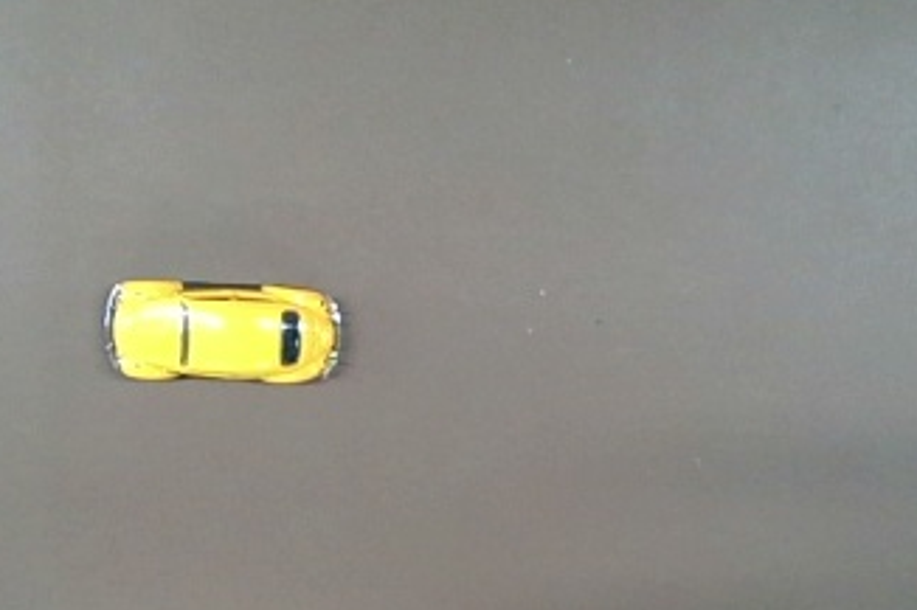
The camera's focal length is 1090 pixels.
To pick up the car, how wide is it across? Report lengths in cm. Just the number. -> 4.4
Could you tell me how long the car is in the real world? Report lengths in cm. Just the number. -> 11.1
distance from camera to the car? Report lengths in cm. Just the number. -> 50.8
